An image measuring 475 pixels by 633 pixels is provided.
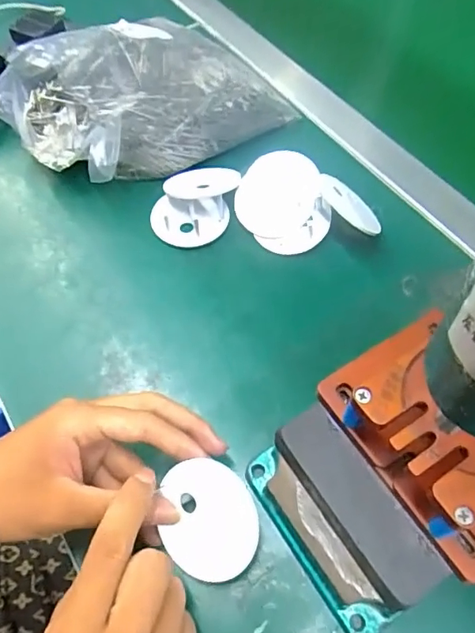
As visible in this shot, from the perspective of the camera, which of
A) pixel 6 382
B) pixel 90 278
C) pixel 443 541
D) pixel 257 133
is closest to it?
pixel 443 541

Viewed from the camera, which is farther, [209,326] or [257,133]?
[257,133]

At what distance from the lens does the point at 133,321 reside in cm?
37.8

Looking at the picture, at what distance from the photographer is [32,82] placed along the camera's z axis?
44.6cm

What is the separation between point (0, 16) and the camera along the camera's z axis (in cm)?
55.7

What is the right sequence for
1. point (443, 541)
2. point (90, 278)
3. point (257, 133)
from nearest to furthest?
point (443, 541) → point (90, 278) → point (257, 133)

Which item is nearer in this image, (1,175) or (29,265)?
(29,265)

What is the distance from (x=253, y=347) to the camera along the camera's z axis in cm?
37.0

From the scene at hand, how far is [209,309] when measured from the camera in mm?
383

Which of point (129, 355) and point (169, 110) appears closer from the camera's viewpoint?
point (129, 355)

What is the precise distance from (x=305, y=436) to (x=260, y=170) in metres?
0.231

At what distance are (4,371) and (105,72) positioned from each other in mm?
286

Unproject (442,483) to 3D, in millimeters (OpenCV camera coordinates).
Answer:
(84, 68, 209)

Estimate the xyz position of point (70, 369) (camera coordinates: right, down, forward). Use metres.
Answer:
(-0.117, 0.037, 0.357)

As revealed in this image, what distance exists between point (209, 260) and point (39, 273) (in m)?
0.132

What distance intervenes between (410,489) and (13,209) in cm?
38.0

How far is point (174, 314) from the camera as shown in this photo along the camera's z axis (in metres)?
0.382

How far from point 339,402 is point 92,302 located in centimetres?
20.6

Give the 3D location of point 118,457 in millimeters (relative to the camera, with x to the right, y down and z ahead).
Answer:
(-70, 83, 299)

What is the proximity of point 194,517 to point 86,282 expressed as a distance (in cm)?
19.9

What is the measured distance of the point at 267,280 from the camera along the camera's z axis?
39.1 centimetres

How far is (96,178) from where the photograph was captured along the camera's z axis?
39.3 cm

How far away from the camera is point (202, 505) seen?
0.279 m
